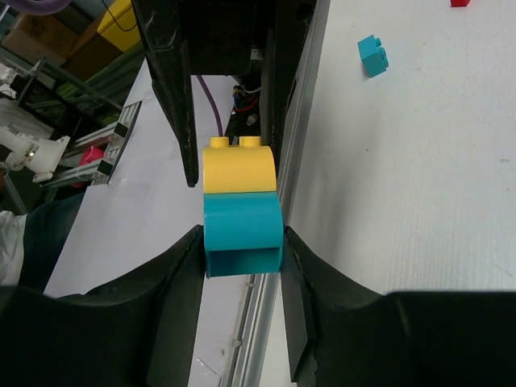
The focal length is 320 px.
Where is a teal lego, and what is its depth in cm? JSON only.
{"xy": [242, 234], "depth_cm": 12.6}
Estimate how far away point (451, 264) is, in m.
0.250
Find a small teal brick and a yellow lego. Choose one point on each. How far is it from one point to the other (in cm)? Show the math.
Small teal brick: at (372, 56), depth ≈ 35.6 cm
Yellow lego: at (239, 168), depth ≈ 14.0 cm
Gap across the image ≈ 20.2 cm
Depth gap = 35.6 − 14.0 = 21.6 cm
Total distance = √(gap across the image² + depth gap²) = √(20.2² + 21.6²) = 29.6 cm
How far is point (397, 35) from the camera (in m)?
0.380
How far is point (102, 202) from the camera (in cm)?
73.4
